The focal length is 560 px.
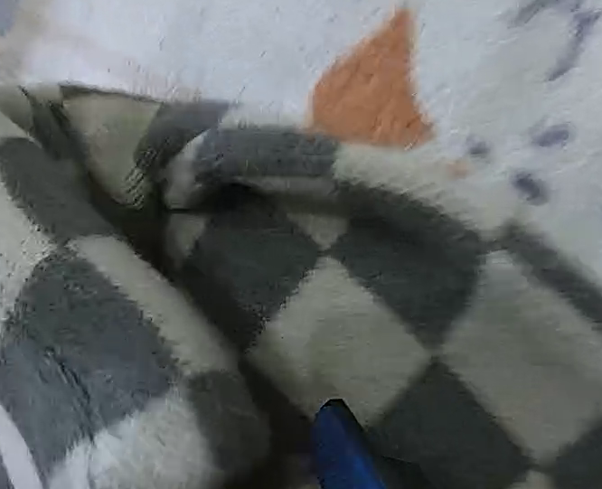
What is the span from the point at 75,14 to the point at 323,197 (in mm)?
188

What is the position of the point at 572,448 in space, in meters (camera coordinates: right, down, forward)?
(0.079, 0.053, 0.134)

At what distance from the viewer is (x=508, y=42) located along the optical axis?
14.7 cm

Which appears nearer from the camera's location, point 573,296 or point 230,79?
point 573,296

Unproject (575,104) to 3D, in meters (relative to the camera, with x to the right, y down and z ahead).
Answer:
(0.077, -0.037, 0.135)

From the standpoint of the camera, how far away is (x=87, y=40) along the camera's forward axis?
10.06 inches

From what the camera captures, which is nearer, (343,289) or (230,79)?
(343,289)

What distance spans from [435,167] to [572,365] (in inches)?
2.63

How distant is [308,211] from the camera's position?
173mm

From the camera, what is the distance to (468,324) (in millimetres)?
150

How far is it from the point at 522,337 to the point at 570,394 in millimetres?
22

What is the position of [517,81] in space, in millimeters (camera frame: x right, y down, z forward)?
(64, -45, 145)

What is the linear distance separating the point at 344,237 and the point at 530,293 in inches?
2.32

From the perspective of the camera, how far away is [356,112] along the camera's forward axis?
0.175m

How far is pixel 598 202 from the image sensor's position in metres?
0.133

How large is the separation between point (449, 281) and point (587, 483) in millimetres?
71

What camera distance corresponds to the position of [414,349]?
15.7cm

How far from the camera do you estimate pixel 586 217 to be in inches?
5.33

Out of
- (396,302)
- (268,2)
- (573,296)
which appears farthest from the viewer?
(268,2)

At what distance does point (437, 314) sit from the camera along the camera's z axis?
155mm

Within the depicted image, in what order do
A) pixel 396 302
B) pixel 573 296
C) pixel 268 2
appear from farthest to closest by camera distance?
1. pixel 268 2
2. pixel 396 302
3. pixel 573 296
